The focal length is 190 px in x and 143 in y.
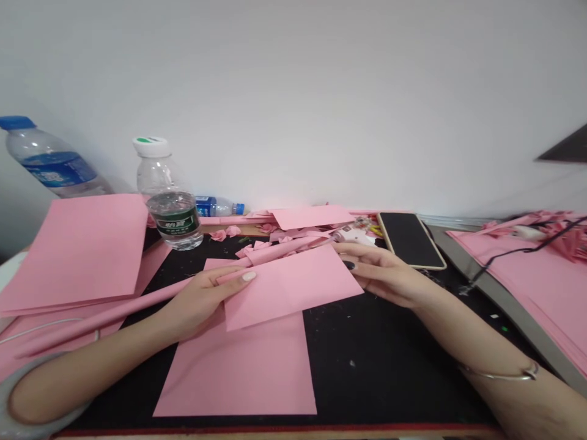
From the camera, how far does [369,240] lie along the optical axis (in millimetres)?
380

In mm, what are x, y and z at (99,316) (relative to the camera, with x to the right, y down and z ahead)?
(-228, 151, 199)

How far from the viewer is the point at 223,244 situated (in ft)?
1.12

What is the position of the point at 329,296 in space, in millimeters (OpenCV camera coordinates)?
(36, 106, 207)

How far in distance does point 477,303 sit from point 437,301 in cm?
16.3

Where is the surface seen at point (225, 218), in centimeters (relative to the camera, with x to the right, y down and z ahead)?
(-13.5, -0.2, 36.9)

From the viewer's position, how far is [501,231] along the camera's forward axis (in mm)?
455

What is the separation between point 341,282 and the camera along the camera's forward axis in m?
0.21

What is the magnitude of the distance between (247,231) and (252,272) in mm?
173

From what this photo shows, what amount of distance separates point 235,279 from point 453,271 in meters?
0.37

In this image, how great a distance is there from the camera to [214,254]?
0.32 m

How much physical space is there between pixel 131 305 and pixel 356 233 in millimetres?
371

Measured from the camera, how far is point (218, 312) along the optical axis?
22.4 cm

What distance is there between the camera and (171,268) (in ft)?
0.93

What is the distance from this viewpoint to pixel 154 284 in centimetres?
25.9

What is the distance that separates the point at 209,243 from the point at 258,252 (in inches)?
4.09

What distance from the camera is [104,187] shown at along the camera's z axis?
0.30m
